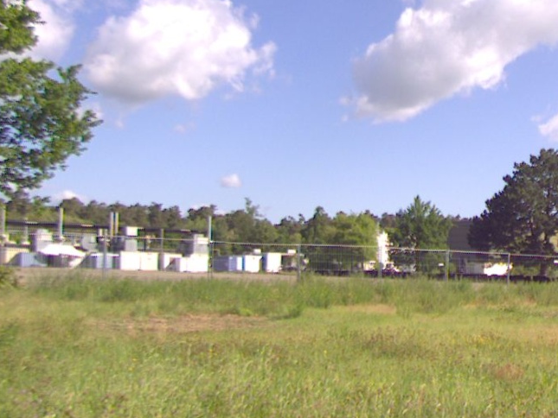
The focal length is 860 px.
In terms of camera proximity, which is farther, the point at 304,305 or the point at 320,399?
the point at 304,305

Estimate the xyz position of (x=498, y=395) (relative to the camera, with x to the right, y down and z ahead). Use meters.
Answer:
(2.11, 1.74, 8.01)

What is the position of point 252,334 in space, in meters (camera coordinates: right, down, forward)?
(-0.39, 2.02, 14.56)

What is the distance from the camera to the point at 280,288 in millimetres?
26502

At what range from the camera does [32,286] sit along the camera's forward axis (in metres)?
24.9

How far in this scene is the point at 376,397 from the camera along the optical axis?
6552mm

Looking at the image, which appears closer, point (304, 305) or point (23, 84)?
point (304, 305)

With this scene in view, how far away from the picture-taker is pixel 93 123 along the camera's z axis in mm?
25560

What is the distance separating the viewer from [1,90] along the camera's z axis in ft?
72.3

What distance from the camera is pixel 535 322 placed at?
63.6 ft

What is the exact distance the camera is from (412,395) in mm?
7068

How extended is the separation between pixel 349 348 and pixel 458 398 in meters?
5.70

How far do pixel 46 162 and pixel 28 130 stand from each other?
36.5 inches

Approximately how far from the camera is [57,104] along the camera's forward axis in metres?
24.1

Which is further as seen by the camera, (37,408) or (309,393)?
(309,393)

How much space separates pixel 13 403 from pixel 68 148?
63.2 ft

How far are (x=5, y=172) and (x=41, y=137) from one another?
1.92 m

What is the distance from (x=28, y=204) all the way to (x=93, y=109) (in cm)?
307

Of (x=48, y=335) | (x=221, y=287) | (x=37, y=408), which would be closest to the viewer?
(x=37, y=408)

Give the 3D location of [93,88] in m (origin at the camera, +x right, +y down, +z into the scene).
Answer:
(-4.85, -3.13, 25.57)

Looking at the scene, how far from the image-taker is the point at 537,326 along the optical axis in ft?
58.8

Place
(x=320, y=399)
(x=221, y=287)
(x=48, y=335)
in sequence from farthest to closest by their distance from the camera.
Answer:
(x=221, y=287) → (x=48, y=335) → (x=320, y=399)

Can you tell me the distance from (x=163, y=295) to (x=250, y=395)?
18.7m
